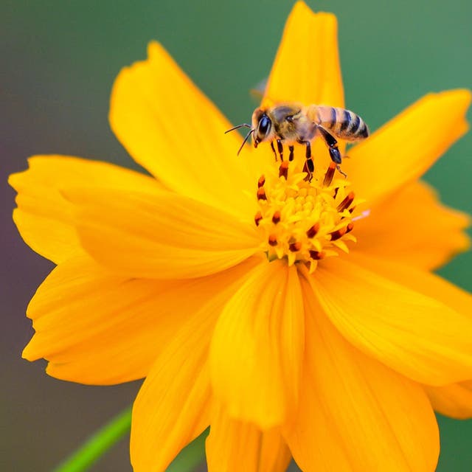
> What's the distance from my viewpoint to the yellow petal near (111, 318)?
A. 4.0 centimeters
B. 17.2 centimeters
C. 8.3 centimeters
C.
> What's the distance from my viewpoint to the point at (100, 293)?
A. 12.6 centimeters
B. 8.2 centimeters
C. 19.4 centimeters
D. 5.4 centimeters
B.
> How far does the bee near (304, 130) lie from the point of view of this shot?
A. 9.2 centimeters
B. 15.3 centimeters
A.
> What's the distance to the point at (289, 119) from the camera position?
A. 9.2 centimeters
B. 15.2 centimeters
A.
